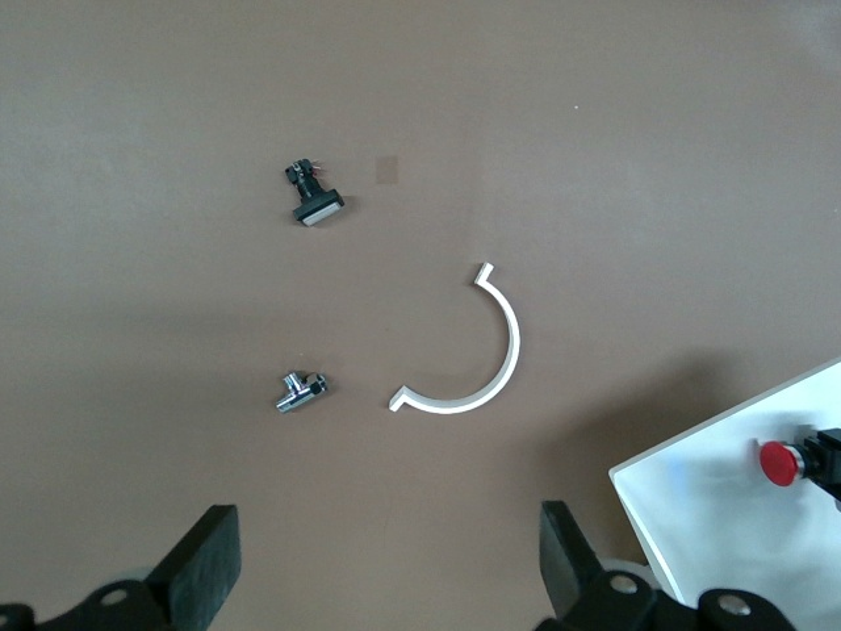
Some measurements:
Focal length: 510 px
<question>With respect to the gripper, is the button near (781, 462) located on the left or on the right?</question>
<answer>Right.</answer>
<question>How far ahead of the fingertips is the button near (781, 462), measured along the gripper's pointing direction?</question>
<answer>Roughly 265 mm.</answer>
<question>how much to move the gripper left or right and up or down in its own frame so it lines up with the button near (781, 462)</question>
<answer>Right 317 mm / down 83 mm.</answer>
